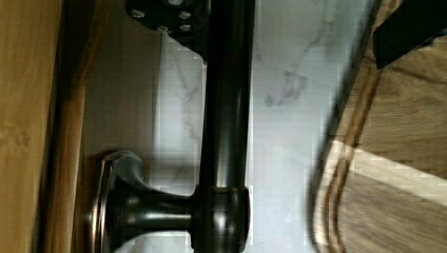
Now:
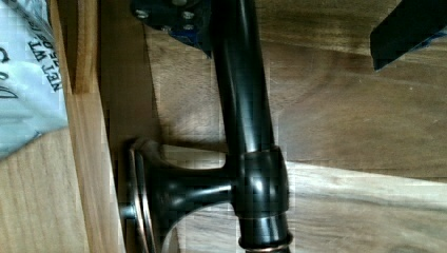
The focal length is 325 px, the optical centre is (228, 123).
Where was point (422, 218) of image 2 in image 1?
out of view
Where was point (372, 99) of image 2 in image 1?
out of view
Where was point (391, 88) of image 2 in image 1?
out of view
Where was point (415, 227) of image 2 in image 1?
out of view
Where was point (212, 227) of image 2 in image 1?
out of view
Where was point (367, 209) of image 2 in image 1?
out of view
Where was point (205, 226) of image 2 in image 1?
out of view
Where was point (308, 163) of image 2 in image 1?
out of view
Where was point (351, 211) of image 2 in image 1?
out of view
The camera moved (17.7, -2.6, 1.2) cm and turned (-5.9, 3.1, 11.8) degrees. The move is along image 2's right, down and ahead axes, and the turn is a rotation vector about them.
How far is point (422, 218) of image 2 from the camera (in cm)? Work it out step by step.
In image 1: out of view, so can't triangulate
Depth ≈ 20.8 cm
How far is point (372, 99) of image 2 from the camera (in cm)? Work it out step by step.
In image 1: out of view, so can't triangulate
Depth ≈ 20.5 cm
